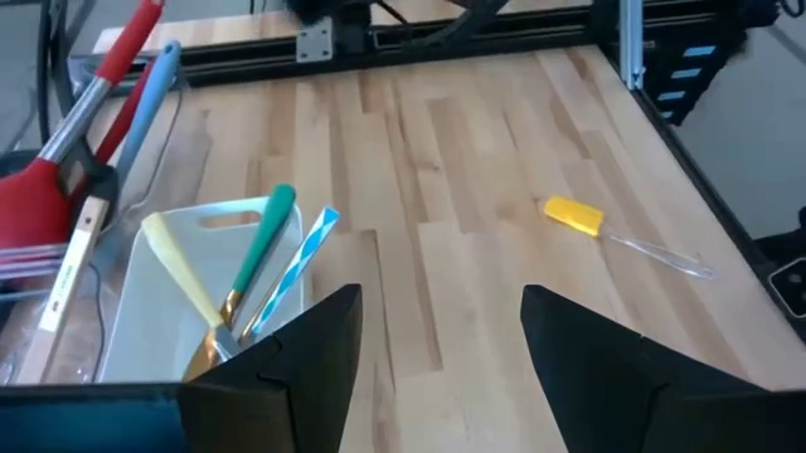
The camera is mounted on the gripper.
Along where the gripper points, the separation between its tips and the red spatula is 24.7 cm.
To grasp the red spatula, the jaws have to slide left.
